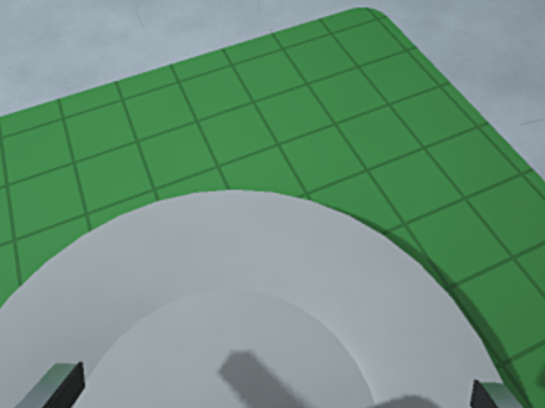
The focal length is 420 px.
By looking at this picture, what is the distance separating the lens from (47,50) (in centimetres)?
25.8

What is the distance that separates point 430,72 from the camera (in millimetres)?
240

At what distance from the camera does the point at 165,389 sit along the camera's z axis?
15.3cm

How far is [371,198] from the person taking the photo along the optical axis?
19.8 cm

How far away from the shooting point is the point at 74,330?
159 millimetres

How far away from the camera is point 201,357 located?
15.8 cm

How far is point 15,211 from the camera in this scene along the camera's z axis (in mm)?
198
